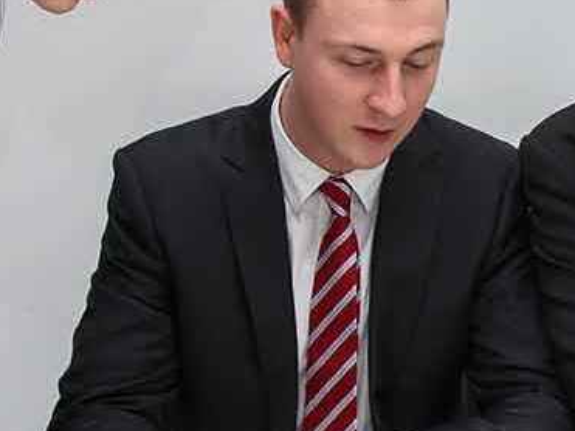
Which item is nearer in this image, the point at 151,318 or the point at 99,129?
the point at 151,318

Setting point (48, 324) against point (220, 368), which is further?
point (48, 324)

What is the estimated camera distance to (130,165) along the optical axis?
255cm

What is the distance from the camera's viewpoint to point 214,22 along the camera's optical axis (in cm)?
341

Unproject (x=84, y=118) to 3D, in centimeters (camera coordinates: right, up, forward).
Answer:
(-38, 18, 347)

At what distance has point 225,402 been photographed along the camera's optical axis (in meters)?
2.54

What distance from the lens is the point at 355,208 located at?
8.32 ft

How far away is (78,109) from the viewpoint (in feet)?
11.4

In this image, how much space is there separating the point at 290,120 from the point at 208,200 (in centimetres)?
16

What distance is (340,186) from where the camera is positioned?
2.51m

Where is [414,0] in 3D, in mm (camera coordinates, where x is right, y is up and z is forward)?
(167, 285, 2353)

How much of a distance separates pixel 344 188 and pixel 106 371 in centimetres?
41

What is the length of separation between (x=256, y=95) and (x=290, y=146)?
2.84 feet

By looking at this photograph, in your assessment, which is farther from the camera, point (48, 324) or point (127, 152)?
point (48, 324)

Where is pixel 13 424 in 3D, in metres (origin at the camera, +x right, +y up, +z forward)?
(-0.52, -0.40, 3.56)

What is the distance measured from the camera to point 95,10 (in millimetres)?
3447

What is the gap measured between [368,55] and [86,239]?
50.0 inches

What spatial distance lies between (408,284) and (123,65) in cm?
115

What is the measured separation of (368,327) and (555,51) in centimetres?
101

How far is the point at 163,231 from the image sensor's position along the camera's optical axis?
2.50 metres

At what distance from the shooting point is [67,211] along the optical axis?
3.49m
